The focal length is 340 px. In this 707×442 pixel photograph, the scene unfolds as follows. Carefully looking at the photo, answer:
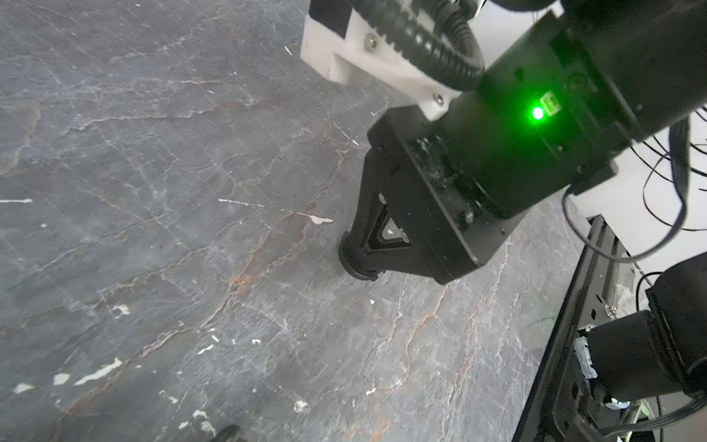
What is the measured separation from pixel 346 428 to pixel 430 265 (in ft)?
0.311

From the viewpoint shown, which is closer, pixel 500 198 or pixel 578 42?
pixel 578 42

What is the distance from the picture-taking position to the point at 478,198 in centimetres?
13.5

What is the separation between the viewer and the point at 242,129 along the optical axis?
234 mm

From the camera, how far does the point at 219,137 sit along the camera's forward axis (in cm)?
22.2

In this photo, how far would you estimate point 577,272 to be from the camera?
386 mm

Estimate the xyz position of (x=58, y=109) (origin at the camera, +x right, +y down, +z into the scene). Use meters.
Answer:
(-0.135, -0.048, 0.185)

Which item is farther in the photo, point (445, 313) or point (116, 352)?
point (445, 313)

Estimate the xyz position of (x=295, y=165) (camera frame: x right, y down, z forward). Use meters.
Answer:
(-0.037, -0.034, 0.241)

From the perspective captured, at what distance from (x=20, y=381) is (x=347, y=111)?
24.3 centimetres

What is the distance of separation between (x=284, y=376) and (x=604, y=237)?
51.5 cm

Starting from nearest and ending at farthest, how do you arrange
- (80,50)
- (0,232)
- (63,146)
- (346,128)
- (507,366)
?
(0,232) → (63,146) → (80,50) → (507,366) → (346,128)

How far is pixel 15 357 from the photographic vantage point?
134mm

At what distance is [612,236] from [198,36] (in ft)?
1.928

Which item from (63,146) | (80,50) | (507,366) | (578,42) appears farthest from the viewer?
(507,366)

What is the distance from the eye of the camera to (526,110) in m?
0.114

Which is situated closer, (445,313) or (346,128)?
(445,313)

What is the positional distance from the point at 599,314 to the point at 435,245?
32.6 cm

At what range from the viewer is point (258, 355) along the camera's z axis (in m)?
0.170

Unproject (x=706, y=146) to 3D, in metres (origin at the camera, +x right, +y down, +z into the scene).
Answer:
(0.477, -0.096, 0.403)

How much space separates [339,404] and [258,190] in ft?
0.401

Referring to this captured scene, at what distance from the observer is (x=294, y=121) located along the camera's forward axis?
261 millimetres

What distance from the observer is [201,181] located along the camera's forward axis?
7.94 inches
